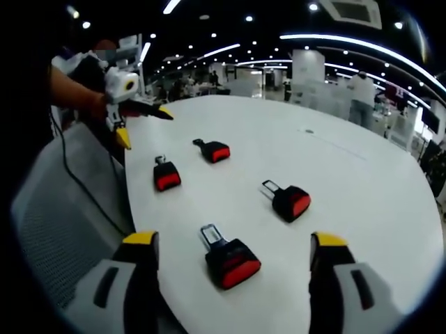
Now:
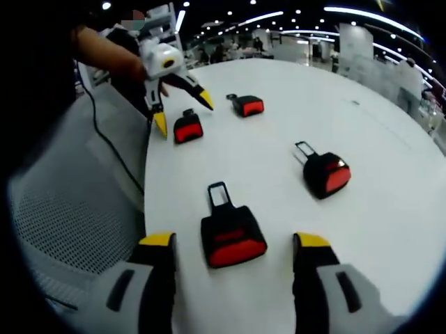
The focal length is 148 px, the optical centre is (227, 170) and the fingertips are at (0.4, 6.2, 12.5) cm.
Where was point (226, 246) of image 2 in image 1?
[232, 270]
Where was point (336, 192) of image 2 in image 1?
[301, 215]
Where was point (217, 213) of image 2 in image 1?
[214, 248]
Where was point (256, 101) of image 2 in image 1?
[223, 148]
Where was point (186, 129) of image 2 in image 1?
[166, 179]
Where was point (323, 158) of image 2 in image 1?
[287, 191]
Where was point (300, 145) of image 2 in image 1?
[266, 184]
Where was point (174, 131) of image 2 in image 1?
[155, 180]
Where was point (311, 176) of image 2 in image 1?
[279, 207]
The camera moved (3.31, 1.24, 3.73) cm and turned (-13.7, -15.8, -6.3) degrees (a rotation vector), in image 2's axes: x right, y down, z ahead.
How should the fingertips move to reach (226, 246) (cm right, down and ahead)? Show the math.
Match in image 1: (232, 270)
Lens distortion: large, but it mostly cancels out here
Without the rotation = (232, 270) rotated by (13.7, 15.8, 6.3) degrees = (263, 229)
Disparity in x = 263 - 226 = 37 px
Pixels from centre = 263 - 227 = 36 px
Depth = (focal length * move right - pixels from centre * move ahead) / disparity = (148 * 3.31 - 36 * 3.73) / 37 = (489.88 - 134.28) / 37 = 355.6 / 37 = 9.6 cm
Right of the camera ≈ -0.1 cm
Down from the camera ≈ 5.5 cm
Offset = (right, down, depth) - fingertips = (-0.1, 5.5, 9.6) - (0.4, 6.2, 12.5) = (-0.5, -0.7, -2.9) cm
If I closed now, would that point be between the fingertips? maybe
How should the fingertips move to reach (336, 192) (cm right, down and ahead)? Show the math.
Match in image 1: (301, 215)
Lens distortion: too large to triangulate
Estimated depth ≈ 13.5 cm
Right of the camera ≈ 12.5 cm
Down from the camera ≈ 2.5 cm
Offset = (right, down, depth) - fingertips = (12.5, 2.5, 13.5) - (0.4, 6.2, 12.5) = (12.1, -3.7, 1.0) cm
If I closed now, would that point be between the fingertips? no
